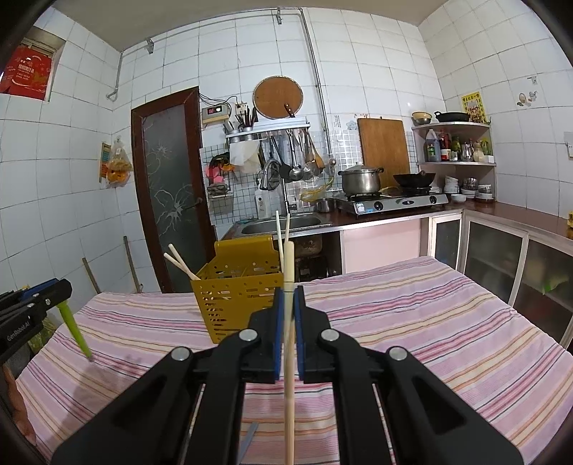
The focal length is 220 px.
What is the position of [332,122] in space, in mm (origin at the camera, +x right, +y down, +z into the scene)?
(339, -852, 1496)

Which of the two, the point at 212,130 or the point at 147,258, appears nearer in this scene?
the point at 212,130

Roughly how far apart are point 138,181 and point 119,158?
0.266m

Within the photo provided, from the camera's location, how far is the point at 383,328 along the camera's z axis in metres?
0.319

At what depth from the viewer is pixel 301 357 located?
0.227 feet

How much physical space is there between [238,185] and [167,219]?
0.664m

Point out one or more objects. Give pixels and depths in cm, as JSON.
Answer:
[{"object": "single pale chopstick", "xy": [289, 358], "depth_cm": 10.5}]

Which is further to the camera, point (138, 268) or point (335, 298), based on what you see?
point (138, 268)

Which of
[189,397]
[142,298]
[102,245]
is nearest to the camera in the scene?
[189,397]

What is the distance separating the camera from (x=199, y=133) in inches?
56.86

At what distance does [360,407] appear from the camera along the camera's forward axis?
0.138 feet

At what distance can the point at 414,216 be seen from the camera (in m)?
1.094

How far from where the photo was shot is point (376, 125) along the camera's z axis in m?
1.506

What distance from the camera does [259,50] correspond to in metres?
1.310

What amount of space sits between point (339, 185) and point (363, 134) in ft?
1.535

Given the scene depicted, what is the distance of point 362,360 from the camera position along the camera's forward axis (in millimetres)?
61

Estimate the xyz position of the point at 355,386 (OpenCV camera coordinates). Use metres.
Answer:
(0.019, 0.043, 0.050)

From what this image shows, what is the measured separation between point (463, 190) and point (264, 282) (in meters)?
1.953
